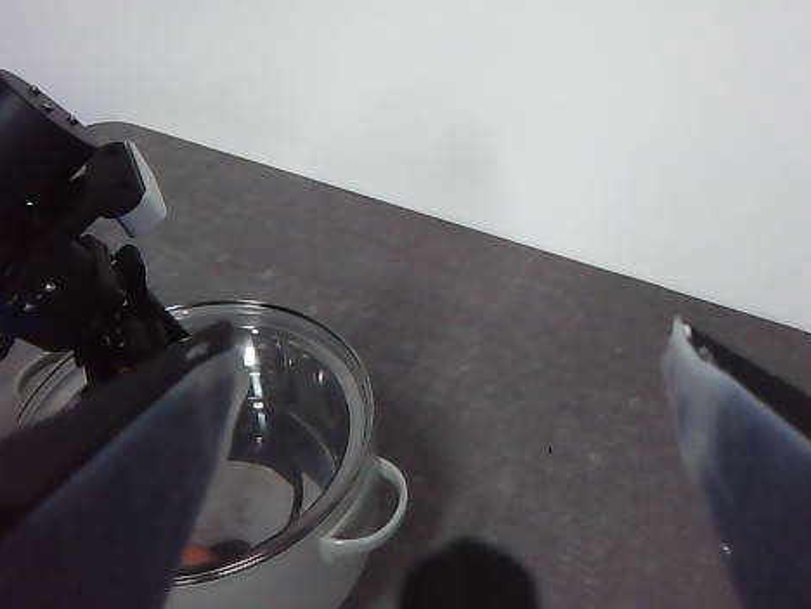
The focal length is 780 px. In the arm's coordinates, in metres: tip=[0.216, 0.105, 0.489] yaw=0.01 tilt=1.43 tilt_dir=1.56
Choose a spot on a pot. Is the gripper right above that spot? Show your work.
Pot: at (321, 530)
Going straight down, the gripper lands: below the image
Error right in the image ≈ -0.039 m
Error up in the image ≈ 0.213 m
Image right, in the arm's axes = (cos(yaw), sin(yaw)) = (cos(0.01), sin(0.01)) = (1.000, 0.010)
Image up, in the arm's axes = (-sin(yaw), cos(yaw)) = (-0.010, 1.000)
Move = error right × image right + error up × image up = -0.039 × (1.000, 0.010) + 0.213 × (-0.010, 1.000) = (-0.041, 0.213) m
New position = tip + move = (0.216, 0.105) + (-0.041, 0.213) = (0.175, 0.318) m
Length of the move = √((-0.041)² + 0.213²) = 0.217 m
Lined up (within 0.02 m)? 0.217 ≥ 0.02, so no
